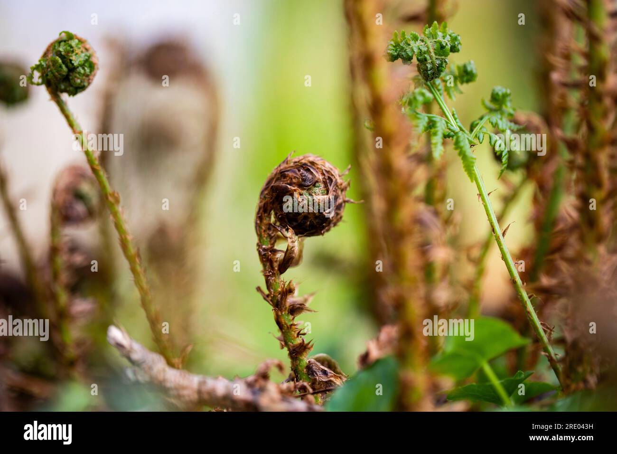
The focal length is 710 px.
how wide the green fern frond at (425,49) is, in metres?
Roughly 0.028 m.

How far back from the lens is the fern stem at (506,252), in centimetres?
About 27.1 cm from the camera.

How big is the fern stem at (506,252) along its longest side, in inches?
close to 5.0 in

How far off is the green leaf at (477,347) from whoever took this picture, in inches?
I'd estimate 11.4 in.

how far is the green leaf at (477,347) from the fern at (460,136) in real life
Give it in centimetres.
9.0 cm or so.

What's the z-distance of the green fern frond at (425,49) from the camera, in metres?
Roughly 0.262 m.

